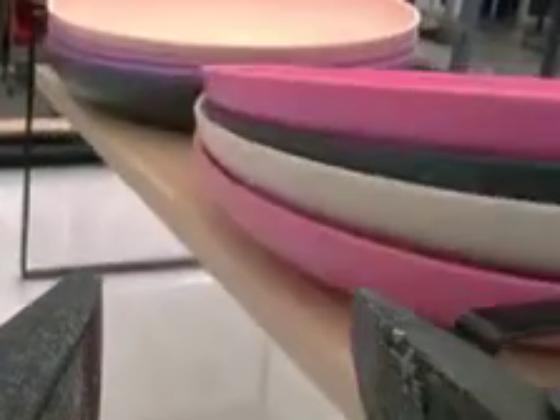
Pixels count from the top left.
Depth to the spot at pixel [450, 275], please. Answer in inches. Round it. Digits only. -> 7
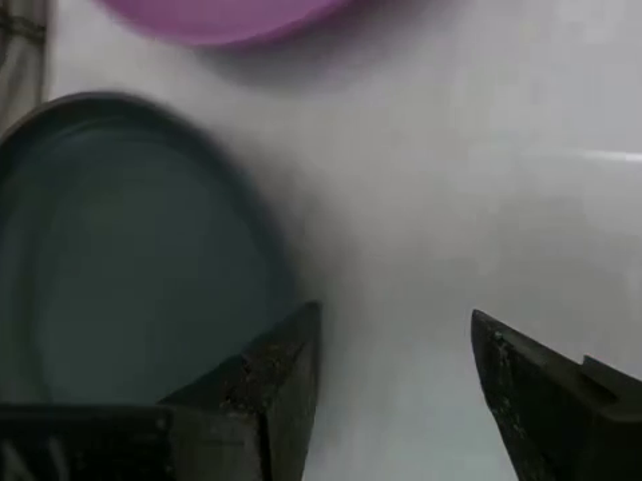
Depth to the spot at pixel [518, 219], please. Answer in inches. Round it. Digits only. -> 6
